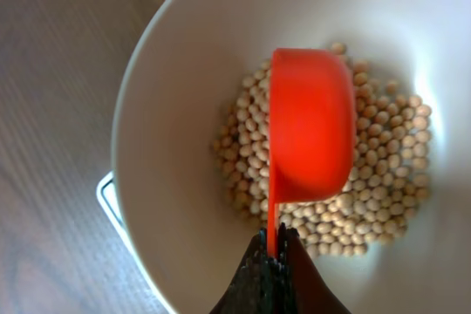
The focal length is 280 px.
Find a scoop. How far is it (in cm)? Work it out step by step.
Pixel: (310, 91)
Endpoints: (269, 152), (352, 153)
Size in the image = sqrt((352 - 269)^2 + (153 - 152)^2) = 83 px
Real size: about 3.0 cm
Distance = focal length * real size / size in the image = 280 * 3.0 / 83 = 10.1 cm
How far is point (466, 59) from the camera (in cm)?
11.3
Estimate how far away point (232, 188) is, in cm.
15.6
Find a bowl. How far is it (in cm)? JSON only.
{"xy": [462, 51], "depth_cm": 11.2}
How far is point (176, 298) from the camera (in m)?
0.11
